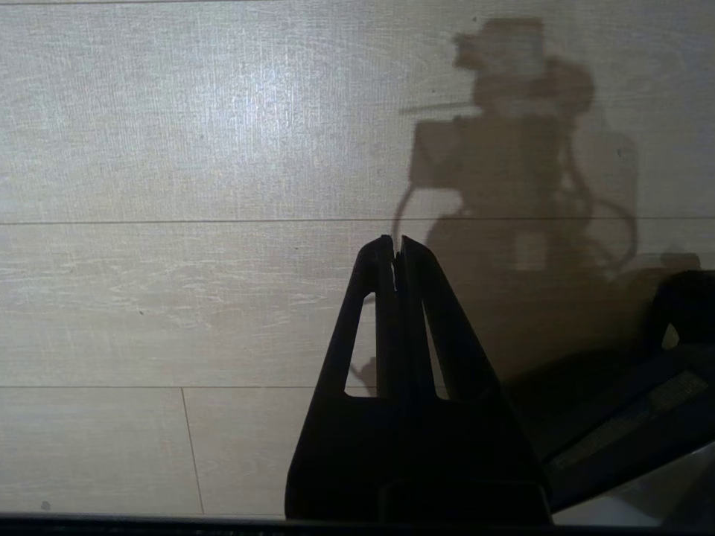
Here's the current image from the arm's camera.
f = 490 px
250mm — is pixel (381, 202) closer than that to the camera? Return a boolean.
false
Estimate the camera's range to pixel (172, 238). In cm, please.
48.7
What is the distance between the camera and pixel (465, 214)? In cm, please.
47.9
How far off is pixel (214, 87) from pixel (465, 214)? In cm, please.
26.5
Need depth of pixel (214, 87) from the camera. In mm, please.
437
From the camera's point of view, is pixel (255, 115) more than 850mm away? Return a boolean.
false
